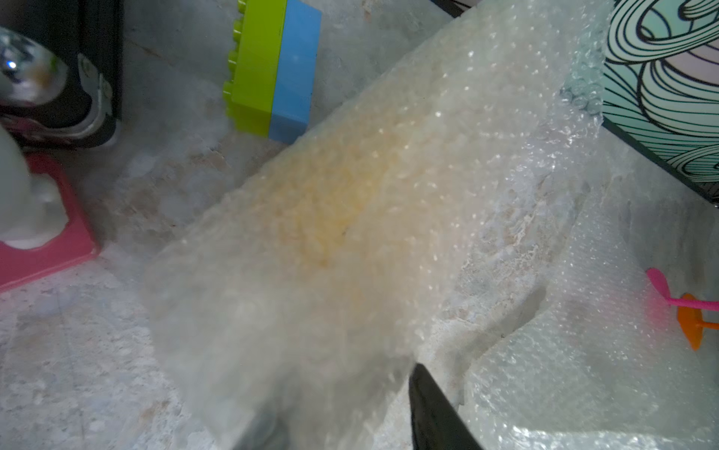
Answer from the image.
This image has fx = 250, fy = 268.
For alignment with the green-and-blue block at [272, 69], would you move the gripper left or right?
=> left
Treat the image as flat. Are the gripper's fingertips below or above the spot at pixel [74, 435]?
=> above
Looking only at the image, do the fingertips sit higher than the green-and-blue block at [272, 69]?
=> no
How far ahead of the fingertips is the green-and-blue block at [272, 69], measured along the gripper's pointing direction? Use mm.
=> 95
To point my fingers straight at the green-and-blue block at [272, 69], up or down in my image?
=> up
